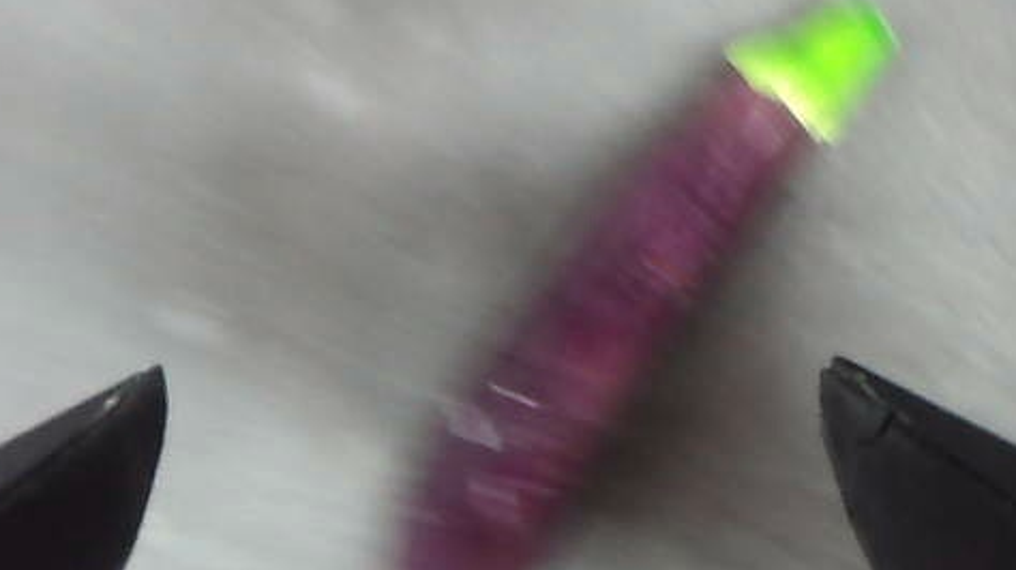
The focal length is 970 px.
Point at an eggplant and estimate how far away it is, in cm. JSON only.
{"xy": [620, 305], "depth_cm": 22.6}
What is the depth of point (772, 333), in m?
0.24
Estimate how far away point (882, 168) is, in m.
0.23
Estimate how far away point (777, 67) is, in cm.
23.0
